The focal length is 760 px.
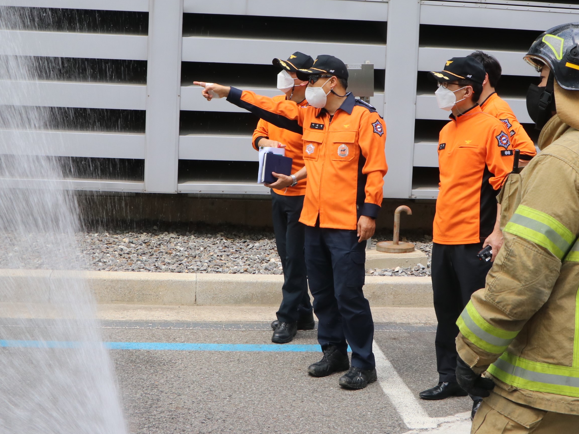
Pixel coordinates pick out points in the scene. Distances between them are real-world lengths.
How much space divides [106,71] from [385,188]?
3.77 meters

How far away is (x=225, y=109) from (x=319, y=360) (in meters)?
4.57

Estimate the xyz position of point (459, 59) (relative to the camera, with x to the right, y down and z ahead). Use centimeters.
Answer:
(103, -95, 455)

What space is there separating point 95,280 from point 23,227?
377 cm

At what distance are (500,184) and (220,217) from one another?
5.55 meters

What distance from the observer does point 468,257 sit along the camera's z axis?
450 centimetres

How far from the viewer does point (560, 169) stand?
2.16 m

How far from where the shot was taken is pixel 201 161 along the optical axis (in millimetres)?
9484

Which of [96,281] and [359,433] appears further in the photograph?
[96,281]

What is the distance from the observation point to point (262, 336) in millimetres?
5969

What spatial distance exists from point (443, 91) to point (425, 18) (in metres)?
4.95

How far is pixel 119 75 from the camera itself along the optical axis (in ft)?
31.1

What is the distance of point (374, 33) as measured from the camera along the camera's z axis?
31.3 ft

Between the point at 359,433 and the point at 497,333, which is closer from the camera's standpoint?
the point at 497,333

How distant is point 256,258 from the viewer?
26.4 ft

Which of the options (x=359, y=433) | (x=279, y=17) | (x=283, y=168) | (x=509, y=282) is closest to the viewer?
(x=509, y=282)

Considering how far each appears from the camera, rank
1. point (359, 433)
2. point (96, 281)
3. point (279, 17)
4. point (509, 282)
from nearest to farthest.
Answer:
point (509, 282) < point (359, 433) < point (96, 281) < point (279, 17)

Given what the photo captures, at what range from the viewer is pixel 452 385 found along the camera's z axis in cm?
473

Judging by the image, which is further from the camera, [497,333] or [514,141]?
[514,141]

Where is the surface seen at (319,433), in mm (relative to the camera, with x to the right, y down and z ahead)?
(160, 1160, 4106)

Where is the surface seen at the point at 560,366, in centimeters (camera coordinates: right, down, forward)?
(79, 43, 221)

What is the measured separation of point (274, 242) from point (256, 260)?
111cm

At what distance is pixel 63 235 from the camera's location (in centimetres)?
1029
